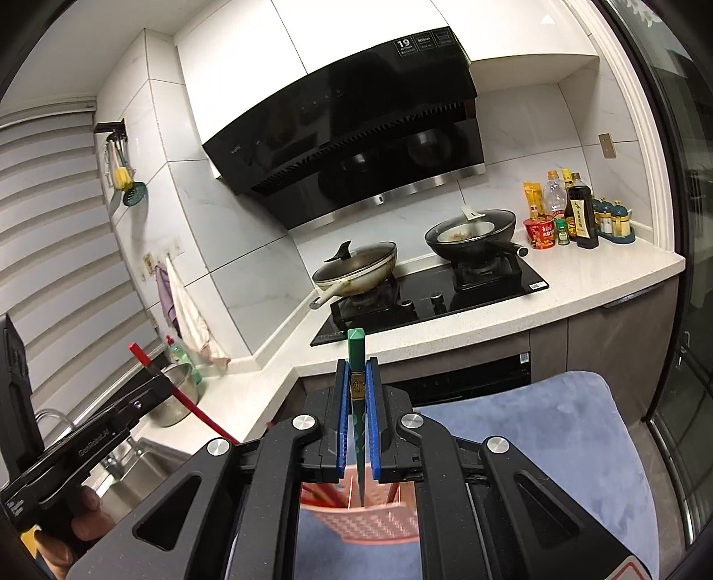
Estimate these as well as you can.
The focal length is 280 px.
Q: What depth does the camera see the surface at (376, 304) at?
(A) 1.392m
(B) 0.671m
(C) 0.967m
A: C
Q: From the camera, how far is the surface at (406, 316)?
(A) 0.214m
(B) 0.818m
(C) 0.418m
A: B
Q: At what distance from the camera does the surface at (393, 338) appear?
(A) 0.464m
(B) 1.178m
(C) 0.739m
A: C
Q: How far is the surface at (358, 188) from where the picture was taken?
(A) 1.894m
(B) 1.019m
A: B
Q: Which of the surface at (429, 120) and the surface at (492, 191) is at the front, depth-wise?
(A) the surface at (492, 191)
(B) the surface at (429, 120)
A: B
